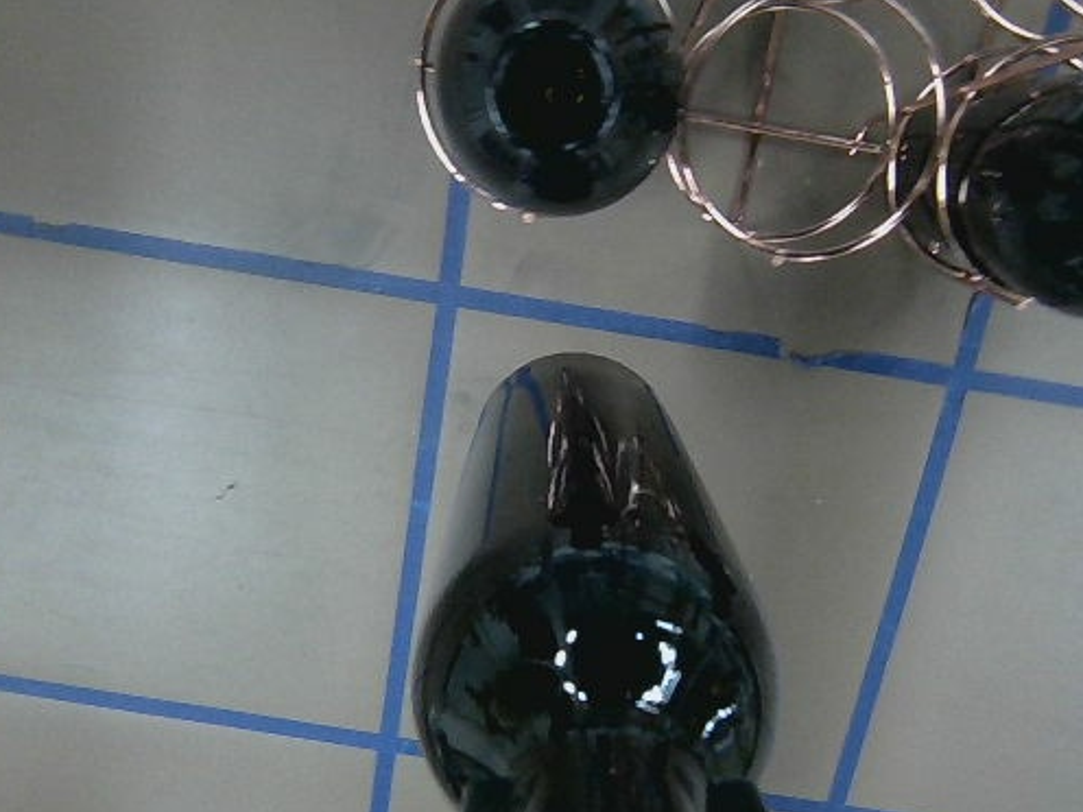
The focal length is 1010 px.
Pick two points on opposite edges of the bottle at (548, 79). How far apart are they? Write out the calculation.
True span ≈ 6.8 cm
Edge pixels: (435, 79), (680, 79)
Span in the image = 680 - 435 = 245 px
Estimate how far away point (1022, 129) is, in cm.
30.3
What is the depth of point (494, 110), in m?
0.196
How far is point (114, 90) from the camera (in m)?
0.438
